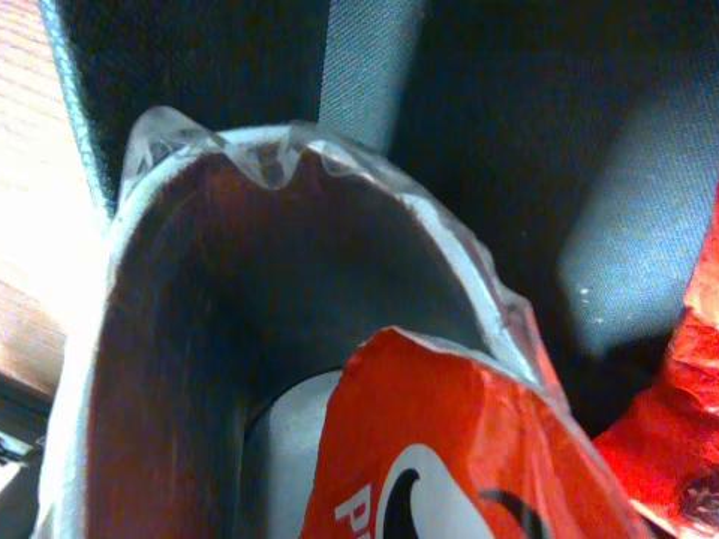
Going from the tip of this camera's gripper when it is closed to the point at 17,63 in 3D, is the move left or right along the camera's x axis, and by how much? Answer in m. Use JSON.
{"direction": "left", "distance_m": 0.110}

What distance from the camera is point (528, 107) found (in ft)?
0.361

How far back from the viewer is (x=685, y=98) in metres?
0.099

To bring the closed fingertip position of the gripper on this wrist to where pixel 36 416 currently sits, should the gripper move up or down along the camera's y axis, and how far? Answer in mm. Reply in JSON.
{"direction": "down", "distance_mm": 69}

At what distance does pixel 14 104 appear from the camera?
16.7 centimetres

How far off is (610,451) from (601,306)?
39 millimetres

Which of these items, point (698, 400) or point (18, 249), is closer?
point (698, 400)

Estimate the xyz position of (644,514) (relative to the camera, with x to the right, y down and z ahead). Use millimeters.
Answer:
(63, 54, 106)

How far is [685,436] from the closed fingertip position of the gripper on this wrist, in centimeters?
7.3

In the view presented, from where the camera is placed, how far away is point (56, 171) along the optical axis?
18.1 cm

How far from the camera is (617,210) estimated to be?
0.387 feet

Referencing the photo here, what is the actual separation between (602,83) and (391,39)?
0.154 ft

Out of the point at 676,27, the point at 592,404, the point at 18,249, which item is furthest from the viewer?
the point at 18,249

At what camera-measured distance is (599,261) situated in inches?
5.02

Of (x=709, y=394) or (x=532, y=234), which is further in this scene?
(x=532, y=234)

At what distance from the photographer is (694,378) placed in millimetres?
107

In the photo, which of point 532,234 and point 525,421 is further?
point 532,234

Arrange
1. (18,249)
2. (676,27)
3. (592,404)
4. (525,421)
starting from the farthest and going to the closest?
(18,249) → (592,404) → (676,27) → (525,421)

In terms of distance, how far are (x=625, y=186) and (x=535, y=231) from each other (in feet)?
0.078

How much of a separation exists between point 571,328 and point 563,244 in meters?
0.029

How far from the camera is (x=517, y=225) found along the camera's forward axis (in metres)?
0.130

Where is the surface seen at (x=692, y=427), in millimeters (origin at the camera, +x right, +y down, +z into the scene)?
(74, 35, 107)

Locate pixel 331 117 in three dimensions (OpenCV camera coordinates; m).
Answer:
(-0.007, -0.040, 0.129)

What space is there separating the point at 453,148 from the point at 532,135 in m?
0.019

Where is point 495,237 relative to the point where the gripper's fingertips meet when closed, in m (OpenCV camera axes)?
(0.038, -0.043, 0.039)

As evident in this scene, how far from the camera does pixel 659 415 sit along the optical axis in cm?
11.3
